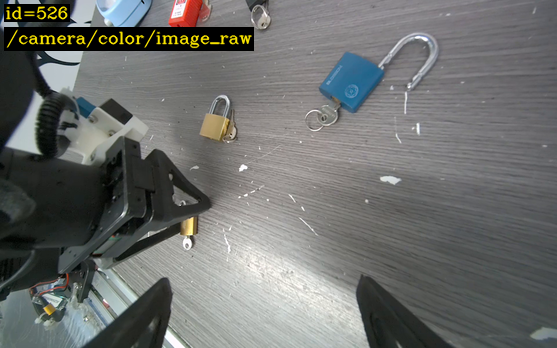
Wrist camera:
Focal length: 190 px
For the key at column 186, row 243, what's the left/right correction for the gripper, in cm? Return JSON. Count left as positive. {"left_cm": 9.4}
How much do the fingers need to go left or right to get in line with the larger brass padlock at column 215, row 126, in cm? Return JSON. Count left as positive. {"left_cm": 5.8}
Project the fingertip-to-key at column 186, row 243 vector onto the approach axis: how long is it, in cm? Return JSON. {"estimate_cm": 11.5}
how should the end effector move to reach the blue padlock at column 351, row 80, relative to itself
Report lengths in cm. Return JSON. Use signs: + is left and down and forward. {"left_cm": -7.1, "down_cm": -8.1, "forward_cm": 11.2}
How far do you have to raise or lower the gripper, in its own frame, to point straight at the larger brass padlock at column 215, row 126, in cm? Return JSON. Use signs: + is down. {"down_cm": -3.2}
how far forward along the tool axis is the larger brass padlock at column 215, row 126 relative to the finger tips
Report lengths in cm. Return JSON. {"estimate_cm": 16.9}
